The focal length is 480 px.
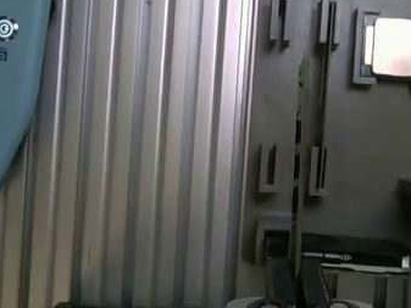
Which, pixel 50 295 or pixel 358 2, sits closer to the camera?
pixel 358 2

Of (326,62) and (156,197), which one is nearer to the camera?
(326,62)

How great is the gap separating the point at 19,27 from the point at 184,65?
0.119 m

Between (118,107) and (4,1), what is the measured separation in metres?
0.107

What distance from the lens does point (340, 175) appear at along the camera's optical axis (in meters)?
0.359

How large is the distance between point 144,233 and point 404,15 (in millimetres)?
261

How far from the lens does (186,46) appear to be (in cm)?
37.4

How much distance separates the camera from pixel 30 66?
0.344m

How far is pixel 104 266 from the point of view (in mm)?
382

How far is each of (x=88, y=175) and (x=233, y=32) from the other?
159 mm

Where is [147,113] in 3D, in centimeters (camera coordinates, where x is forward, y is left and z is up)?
(37.7, 4.4, 3.1)

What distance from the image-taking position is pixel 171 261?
378 mm

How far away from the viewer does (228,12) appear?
0.370 meters

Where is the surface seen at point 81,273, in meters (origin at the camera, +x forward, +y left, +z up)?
(0.384, 0.095, -0.092)

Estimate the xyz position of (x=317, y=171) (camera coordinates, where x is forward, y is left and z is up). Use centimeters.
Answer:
(34.6, -8.2, -1.2)

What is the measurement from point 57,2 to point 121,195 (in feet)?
0.519

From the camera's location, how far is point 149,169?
378mm

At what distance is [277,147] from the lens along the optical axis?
358 millimetres

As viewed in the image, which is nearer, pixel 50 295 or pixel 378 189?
pixel 378 189

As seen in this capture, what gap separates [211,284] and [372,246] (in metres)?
0.131

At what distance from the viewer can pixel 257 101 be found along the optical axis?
1.199 feet
